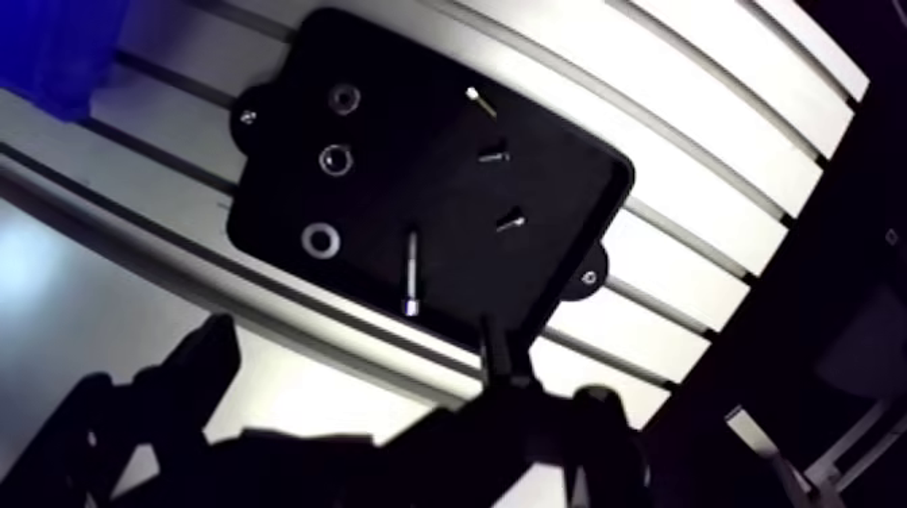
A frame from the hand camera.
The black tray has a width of 150 mm.
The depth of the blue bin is 189 mm.
